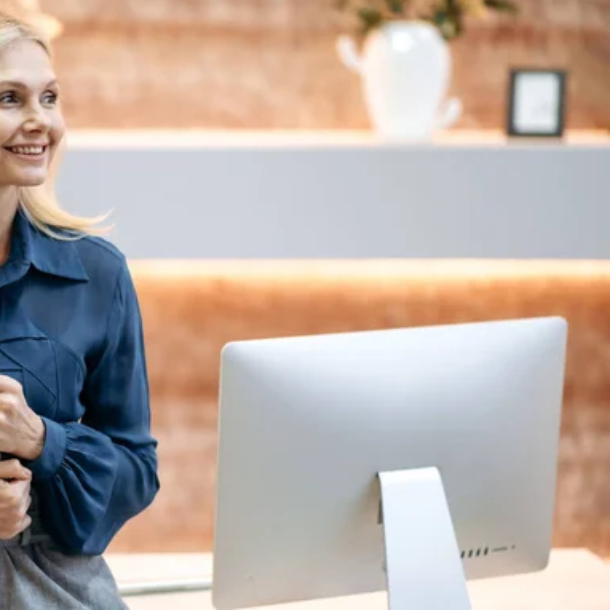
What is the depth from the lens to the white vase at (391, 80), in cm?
487.9
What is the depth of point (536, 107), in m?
5.09
